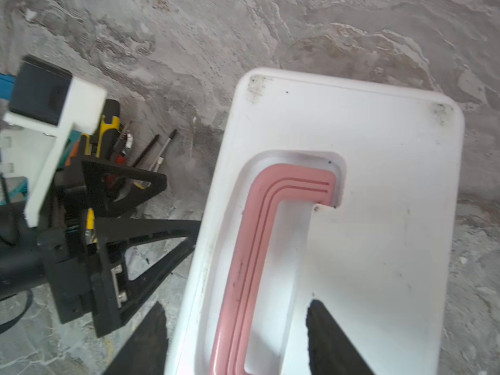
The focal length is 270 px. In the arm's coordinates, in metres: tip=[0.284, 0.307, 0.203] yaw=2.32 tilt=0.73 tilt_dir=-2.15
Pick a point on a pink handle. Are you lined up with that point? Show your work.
Pink handle: at (284, 182)
Going straight down, the gripper lands at: (251, 287)
Offset right in the image ~ 0.021 m
Offset up in the image ~ 0.055 m
Image right, in the arm's axes = (cos(yaw), sin(yaw)) = (cos(2.32), sin(2.32)) = (-0.681, 0.732)
Image up, in the arm's axes = (-sin(yaw), cos(yaw)) = (-0.732, -0.681)
Move = offset right * image right + offset up * image up = 0.021 * (-0.681, 0.732) + 0.055 * (-0.732, -0.681) = (-0.055, -0.022) m
New position = tip + move = (0.284, 0.307) + (-0.055, -0.022) = (0.229, 0.285) m
Distance to move = sqrt((-0.055)**2 + (-0.022)**2) = 0.059 m
Lined up (within 0.02 m)? 0.059 >= 0.02, so no
